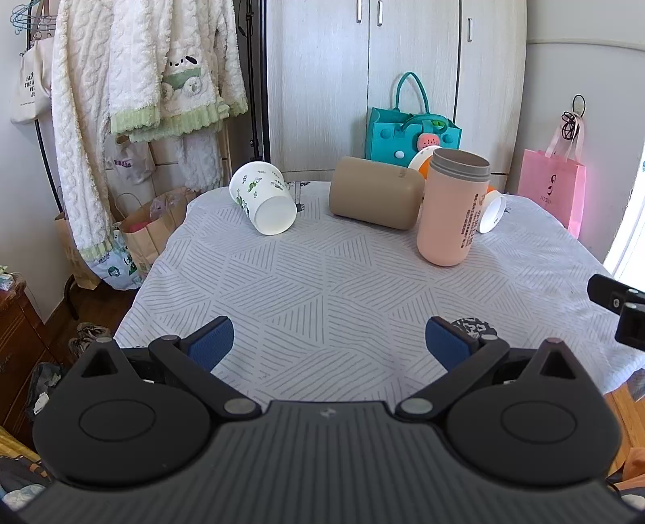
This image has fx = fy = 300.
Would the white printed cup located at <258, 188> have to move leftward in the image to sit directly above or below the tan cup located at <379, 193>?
No.
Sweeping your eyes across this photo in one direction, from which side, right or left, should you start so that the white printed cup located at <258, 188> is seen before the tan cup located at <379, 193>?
Left.
